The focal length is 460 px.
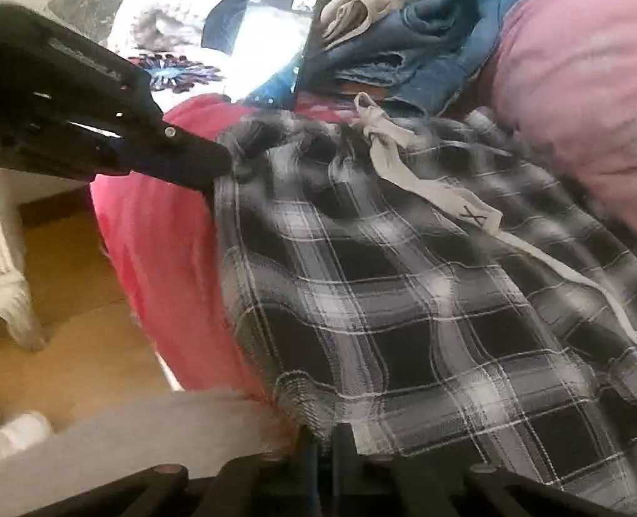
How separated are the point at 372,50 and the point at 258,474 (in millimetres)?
396

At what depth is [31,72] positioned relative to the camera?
140mm

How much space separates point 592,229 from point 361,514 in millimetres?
359

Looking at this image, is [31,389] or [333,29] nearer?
[333,29]

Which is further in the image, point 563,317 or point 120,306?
point 120,306

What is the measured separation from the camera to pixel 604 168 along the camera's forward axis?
0.333 m

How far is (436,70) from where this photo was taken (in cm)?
44.2

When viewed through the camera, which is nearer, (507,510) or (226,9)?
(507,510)

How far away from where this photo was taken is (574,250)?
13.66 inches

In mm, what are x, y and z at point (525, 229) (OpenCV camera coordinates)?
(167, -28, 360)

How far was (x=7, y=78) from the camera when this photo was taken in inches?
5.38

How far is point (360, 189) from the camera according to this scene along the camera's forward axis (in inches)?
13.33

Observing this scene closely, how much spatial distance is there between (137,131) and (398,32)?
0.289m

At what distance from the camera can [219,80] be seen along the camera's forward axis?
0.505 m

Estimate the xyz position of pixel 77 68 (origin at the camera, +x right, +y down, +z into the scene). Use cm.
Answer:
(-9.0, -7.5, 15.2)

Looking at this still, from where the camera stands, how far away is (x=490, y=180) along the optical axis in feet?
1.328

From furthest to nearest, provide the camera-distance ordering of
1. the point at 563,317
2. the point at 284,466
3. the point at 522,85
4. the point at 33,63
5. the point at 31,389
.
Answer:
the point at 31,389 > the point at 522,85 > the point at 563,317 > the point at 33,63 > the point at 284,466

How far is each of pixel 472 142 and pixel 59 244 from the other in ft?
2.918

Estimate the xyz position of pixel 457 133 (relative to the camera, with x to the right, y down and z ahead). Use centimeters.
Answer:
(13.8, -12.9, 45.2)

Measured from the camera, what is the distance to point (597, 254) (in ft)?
1.138

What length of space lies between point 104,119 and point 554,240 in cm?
33.4

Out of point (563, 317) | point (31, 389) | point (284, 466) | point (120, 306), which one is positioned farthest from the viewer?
point (120, 306)

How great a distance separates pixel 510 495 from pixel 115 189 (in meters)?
0.399
